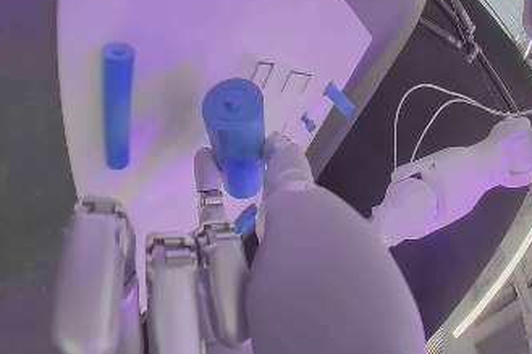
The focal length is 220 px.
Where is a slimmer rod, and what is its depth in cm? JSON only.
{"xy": [117, 104], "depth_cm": 7.6}
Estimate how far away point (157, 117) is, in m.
0.117
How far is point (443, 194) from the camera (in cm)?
31.2
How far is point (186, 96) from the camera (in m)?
0.124
